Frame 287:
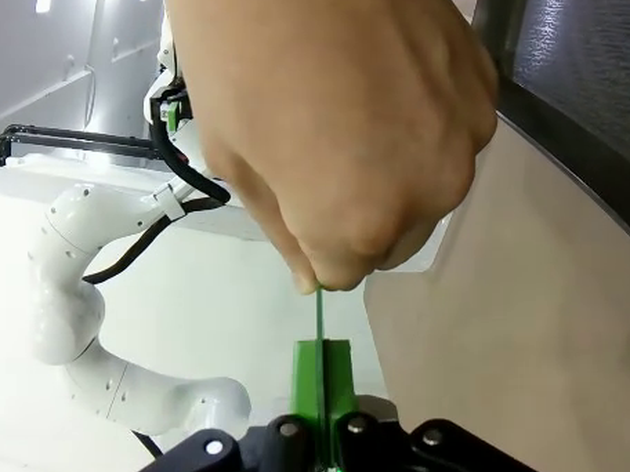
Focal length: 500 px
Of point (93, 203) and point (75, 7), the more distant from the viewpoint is point (75, 7).
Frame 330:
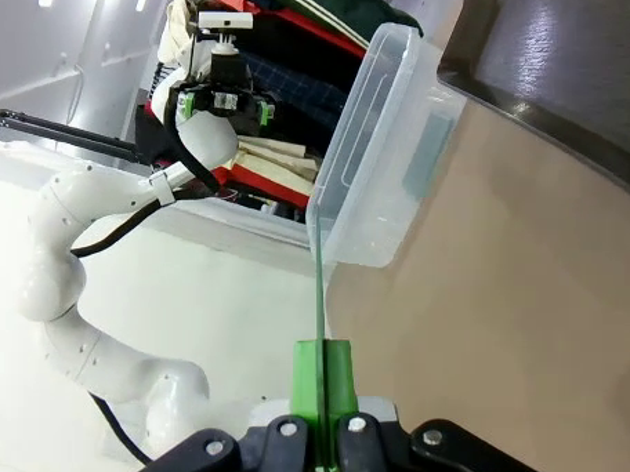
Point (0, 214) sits 1.7 meters from the camera.
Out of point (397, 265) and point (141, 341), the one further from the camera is point (141, 341).
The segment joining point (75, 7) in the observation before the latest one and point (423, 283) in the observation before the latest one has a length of 3.6 meters.
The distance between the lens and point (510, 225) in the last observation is 0.4 meters.
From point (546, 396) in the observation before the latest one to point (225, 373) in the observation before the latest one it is 1.9 meters.
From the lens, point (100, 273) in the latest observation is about 1.9 meters away.
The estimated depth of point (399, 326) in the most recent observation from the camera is 0.6 meters.
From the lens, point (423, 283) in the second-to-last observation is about 0.6 meters away.
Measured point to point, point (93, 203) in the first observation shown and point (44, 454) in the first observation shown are 2.5 meters apart.
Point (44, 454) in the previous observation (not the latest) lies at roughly 2.4 meters from the camera.
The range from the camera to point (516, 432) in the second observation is 0.3 meters.
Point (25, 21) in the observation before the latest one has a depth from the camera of 2.4 meters.
